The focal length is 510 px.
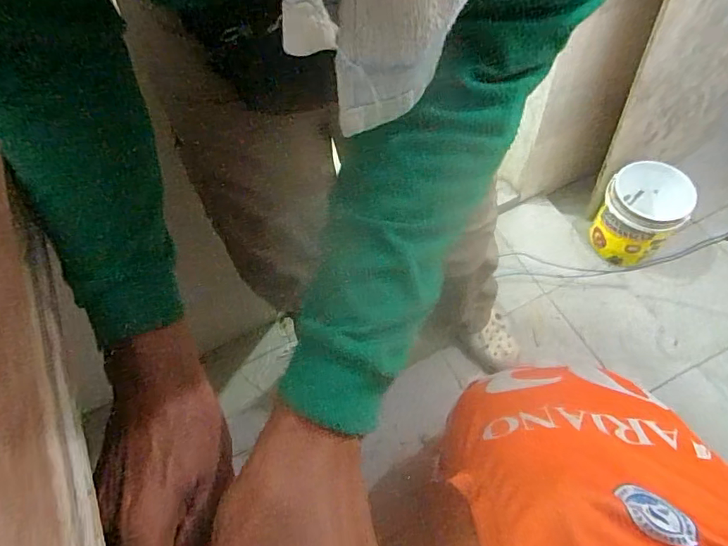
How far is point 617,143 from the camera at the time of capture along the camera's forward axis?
46.00 inches

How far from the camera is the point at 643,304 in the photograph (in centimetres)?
122.7

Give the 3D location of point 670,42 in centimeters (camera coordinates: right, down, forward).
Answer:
(59.0, -44.4, 97.7)

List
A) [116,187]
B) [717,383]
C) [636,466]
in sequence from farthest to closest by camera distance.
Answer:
[717,383] → [636,466] → [116,187]

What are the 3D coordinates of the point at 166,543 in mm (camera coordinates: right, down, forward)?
(-111, 153, 287)

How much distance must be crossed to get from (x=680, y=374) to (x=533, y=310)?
1.110ft

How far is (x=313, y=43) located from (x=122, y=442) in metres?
0.259

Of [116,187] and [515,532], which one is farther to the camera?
[515,532]

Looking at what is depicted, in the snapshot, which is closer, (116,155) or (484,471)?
(116,155)

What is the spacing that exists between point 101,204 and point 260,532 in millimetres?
236

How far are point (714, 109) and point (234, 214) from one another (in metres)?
1.305

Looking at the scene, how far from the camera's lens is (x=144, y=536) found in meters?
0.281

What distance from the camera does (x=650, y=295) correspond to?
1238 mm

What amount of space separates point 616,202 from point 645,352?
0.353 meters

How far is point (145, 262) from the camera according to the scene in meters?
0.354

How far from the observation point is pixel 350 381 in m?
0.253

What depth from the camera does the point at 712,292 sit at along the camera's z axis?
1236mm

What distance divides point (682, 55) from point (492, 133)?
1032mm

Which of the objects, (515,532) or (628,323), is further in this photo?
(628,323)

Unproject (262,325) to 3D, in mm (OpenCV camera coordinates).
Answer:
(-250, 129, 1253)

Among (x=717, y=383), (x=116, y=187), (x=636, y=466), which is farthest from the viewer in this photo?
(x=717, y=383)

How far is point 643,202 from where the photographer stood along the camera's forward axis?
127.0 cm

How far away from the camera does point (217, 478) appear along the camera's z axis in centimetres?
30.9
